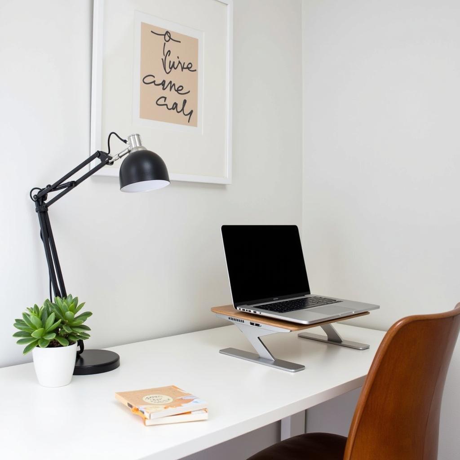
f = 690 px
Operator: How long do you think the stacked book @ column 164, row 405 is?
Robot: roughly 0.18 m
Operator: I'm curious how wide the desk lamp is.
Robot: roughly 0.31 m
Operator: Exceeds 0.16 m in width: the white ceramic pot?
Robot: nope
Operator: Say which is physically larger, the laptop or the desk lamp.
Robot: the desk lamp
